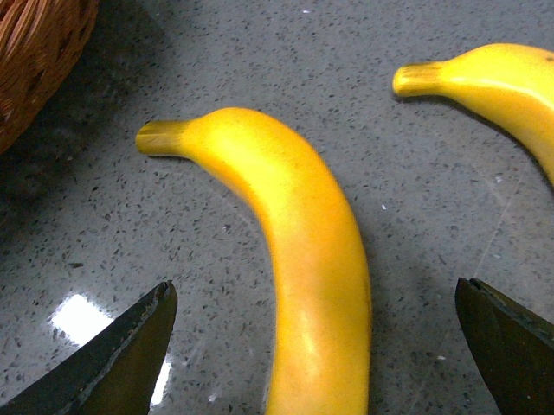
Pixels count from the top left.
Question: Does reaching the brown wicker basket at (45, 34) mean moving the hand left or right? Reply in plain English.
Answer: Easy: left.

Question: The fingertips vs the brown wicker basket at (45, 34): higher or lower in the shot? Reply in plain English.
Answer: In the shot, the fingertips appear lower than the brown wicker basket at (45, 34).

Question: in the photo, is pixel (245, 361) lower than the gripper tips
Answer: Yes.

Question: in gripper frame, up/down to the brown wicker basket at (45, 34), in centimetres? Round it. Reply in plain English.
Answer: Approximately 6 centimetres up.

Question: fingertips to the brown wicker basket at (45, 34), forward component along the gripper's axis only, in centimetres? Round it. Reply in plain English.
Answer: The brown wicker basket at (45, 34): 8 centimetres.

